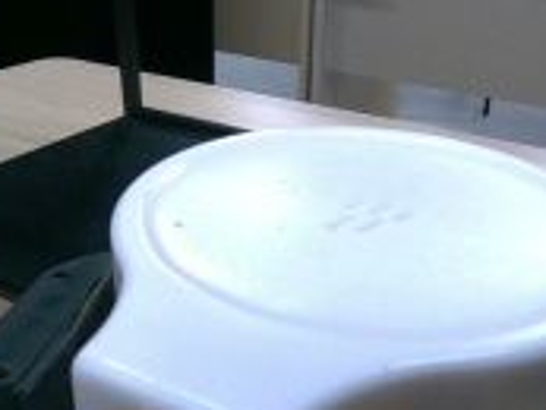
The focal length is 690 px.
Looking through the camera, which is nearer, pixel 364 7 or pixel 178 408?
pixel 178 408

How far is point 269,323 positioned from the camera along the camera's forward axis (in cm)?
6.0

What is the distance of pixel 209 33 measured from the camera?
4.766 ft

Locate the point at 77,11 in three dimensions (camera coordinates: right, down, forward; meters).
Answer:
(-0.361, -0.356, 1.292)

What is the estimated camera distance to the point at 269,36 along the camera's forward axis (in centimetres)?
180.0

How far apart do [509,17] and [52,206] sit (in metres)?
1.264

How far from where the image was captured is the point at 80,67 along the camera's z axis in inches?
25.95

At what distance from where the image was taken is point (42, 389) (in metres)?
0.069

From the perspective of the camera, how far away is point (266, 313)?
0.060 metres

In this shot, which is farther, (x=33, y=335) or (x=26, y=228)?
(x=26, y=228)

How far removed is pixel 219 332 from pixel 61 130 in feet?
1.558

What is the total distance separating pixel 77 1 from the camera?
1.287 meters

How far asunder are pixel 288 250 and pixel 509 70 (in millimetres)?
1494

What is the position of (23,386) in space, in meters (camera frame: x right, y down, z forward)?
(-0.025, 0.018, 0.068)

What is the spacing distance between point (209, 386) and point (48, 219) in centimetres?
31.0

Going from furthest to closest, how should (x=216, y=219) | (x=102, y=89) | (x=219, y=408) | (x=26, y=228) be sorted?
1. (x=102, y=89)
2. (x=26, y=228)
3. (x=216, y=219)
4. (x=219, y=408)

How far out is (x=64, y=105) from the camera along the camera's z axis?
56.0cm

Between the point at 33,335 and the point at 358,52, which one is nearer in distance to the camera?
the point at 33,335

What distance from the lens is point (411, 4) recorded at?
1.527 m

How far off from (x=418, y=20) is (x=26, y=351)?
1.556m

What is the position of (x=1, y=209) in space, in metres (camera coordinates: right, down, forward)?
(-0.140, 0.003, 0.355)

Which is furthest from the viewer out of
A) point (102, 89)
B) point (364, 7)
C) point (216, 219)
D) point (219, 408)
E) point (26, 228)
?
point (364, 7)

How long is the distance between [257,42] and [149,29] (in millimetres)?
515
